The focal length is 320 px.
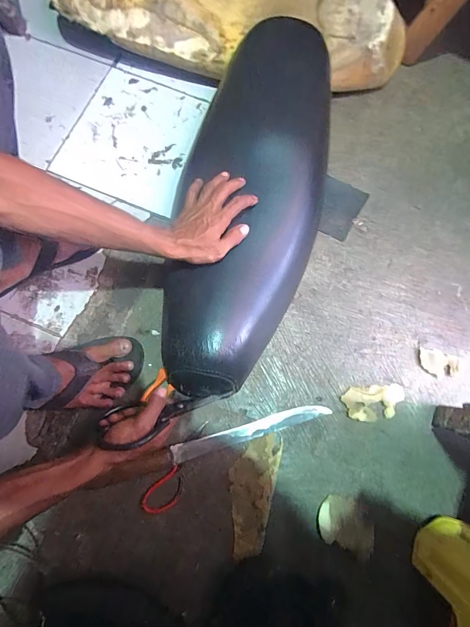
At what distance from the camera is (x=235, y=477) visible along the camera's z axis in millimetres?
536

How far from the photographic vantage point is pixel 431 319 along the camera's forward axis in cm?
61.0

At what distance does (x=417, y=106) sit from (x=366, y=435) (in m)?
0.720

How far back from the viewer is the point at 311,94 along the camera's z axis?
1.869ft

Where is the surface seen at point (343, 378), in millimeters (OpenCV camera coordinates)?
(203, 120, 588)

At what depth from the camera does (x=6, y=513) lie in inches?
13.69

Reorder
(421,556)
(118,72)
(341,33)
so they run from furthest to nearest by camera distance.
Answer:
(118,72), (341,33), (421,556)

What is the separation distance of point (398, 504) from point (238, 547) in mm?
278

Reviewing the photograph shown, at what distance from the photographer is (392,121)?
0.702 metres

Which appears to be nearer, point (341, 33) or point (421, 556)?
point (421, 556)

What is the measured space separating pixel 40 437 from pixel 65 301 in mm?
244

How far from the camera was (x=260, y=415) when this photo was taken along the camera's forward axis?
0.571 meters

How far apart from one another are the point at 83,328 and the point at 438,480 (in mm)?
694

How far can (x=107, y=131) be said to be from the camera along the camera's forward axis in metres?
0.671

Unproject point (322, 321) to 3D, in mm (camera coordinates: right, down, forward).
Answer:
(170, 15, 611)

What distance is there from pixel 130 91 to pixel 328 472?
87.0 cm

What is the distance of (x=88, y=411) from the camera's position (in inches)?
22.28

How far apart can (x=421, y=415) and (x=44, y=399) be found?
636 mm

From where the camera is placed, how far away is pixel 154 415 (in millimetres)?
441

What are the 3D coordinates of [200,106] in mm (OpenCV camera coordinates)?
(-76, -456, 695)

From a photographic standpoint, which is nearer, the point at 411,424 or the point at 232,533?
the point at 232,533

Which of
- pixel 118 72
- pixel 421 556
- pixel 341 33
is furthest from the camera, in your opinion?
pixel 118 72
